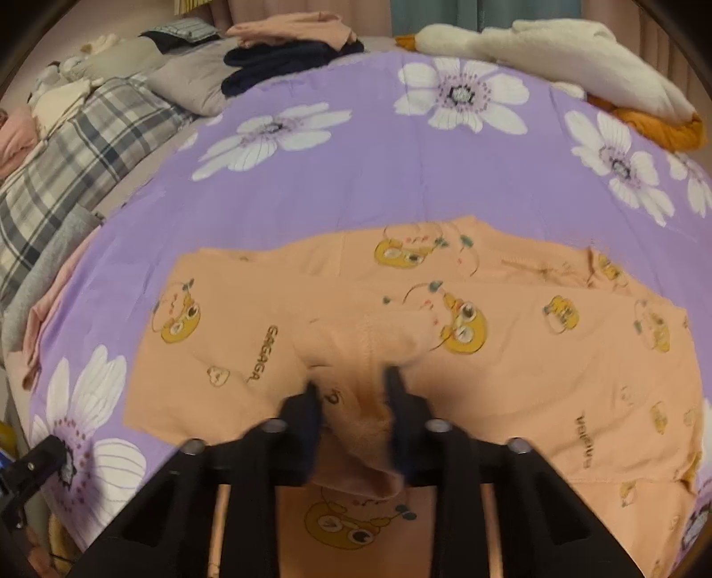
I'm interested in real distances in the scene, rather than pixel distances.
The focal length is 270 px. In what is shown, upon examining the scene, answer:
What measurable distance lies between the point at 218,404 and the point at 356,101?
488 mm

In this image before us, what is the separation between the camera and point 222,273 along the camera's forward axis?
6.54 inches

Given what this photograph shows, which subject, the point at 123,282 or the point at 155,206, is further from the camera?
the point at 155,206

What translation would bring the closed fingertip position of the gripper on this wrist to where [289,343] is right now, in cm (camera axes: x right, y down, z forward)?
(-3.4, -1.7, 0.5)

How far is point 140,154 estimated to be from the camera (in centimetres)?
43.5

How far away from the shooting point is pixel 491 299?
0.474 feet

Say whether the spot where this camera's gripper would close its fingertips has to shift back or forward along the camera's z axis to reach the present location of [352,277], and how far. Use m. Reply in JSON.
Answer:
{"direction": "forward", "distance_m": 0.040}

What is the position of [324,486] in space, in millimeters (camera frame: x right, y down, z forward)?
(-13, 78, 100)

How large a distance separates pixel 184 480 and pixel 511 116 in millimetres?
509

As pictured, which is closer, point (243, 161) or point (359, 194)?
point (359, 194)

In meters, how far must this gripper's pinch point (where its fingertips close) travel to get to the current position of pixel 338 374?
0.018

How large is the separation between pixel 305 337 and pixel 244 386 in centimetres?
4.3

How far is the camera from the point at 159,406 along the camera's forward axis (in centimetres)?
11.6

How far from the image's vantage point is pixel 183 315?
0.497ft

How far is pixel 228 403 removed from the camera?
0.126 m

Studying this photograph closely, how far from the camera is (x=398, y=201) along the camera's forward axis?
0.703ft

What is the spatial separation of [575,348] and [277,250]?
0.672 feet

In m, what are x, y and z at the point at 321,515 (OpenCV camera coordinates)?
(-0.015, 0.094, 0.097)

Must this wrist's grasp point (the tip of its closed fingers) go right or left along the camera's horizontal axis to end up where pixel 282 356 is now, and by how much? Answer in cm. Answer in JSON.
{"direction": "left", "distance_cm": 3.7}

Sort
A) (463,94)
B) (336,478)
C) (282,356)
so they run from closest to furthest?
(336,478) → (282,356) → (463,94)

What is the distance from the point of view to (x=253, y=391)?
0.127m

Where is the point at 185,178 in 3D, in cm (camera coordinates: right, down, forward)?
(-24.3, -18.2, 30.9)

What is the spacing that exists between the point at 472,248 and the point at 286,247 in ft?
0.425

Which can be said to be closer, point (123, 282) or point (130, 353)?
point (130, 353)

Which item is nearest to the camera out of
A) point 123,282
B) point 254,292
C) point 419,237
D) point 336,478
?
point 336,478

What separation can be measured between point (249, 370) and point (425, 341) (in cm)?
9.1

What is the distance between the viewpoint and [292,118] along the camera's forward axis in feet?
1.223
